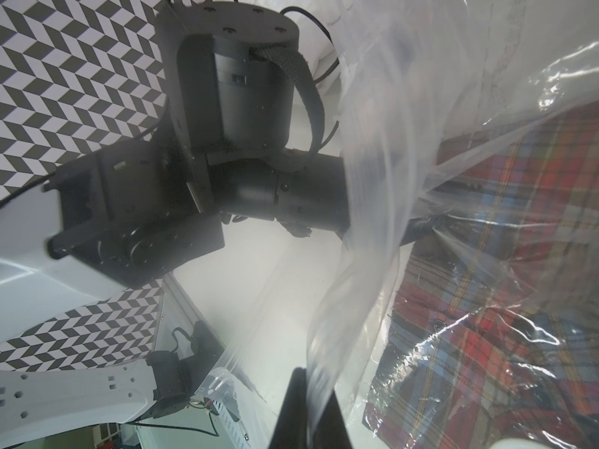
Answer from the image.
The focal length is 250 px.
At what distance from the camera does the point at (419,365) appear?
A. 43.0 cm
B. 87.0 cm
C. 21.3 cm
C
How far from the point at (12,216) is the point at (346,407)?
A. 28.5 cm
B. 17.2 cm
A
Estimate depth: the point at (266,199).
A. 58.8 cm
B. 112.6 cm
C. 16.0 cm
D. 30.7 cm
C
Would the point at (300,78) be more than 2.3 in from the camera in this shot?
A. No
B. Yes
B
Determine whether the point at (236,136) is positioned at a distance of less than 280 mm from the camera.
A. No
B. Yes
B
